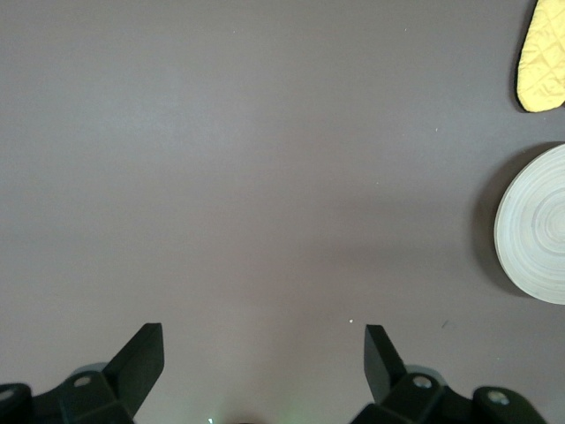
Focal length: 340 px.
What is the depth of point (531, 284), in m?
0.64
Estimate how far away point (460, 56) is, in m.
0.59
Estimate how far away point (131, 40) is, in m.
0.58
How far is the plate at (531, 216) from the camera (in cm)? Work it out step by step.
Actual size ≈ 24.8 cm
Opposite edges: (529, 163), (529, 294)
Size in the image = 294 - 163 = 131 px
Distance from the camera = focal length · actual size / size in the image = 340 · 24.8 / 131 = 64.4 cm
